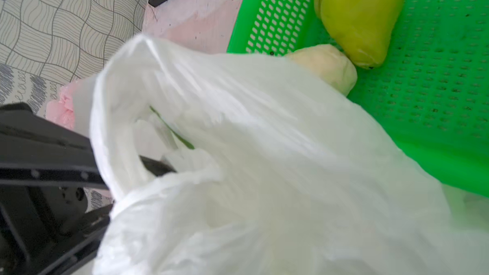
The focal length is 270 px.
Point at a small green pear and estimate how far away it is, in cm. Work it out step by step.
Position in the image: (363, 0)
Edges: (323, 0), (394, 24)
Apparent size = sqrt((394 - 323)**2 + (24 - 0)**2) = 75 px
Physical size ~ 7.0 cm
Depth = focal length * physical size / apparent size = 270 * 7.0 / 75 = 25.2 cm
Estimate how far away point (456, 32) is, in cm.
25.4
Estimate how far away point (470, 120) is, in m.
0.237
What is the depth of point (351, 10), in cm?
25.9
